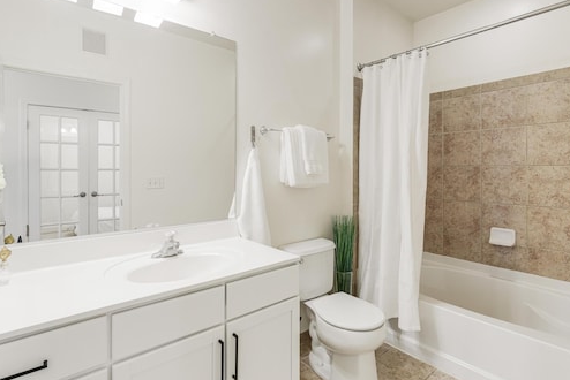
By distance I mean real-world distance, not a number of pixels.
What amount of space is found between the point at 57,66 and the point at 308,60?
4.81 ft

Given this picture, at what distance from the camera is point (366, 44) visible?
2351mm

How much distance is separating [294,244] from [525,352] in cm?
132

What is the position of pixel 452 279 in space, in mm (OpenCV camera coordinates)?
(1364, 720, 2548)

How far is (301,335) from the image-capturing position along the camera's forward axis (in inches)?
89.3

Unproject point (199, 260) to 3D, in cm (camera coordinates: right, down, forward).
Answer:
(-40, 33, 148)

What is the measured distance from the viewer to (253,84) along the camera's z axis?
1.84m

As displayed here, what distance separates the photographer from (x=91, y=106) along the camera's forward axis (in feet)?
4.35

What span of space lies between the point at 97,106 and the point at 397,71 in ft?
5.73

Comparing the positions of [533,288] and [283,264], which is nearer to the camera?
[283,264]

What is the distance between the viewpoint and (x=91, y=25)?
51.4 inches

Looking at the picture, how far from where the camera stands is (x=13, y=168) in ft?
3.88

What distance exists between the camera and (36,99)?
120cm

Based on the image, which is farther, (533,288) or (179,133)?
(533,288)

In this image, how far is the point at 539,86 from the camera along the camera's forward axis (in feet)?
6.98

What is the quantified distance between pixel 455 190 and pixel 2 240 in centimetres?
288

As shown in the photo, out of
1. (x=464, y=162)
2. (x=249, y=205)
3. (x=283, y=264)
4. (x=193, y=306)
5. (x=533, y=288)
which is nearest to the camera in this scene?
(x=193, y=306)

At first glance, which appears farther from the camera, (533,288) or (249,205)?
(533,288)

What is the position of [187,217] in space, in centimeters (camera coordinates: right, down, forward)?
(-50, 14, 162)

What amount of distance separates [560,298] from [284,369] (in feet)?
6.17

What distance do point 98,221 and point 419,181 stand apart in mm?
1770

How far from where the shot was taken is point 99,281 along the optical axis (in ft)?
3.62

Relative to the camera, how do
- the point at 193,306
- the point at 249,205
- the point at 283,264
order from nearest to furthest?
the point at 193,306 < the point at 283,264 < the point at 249,205
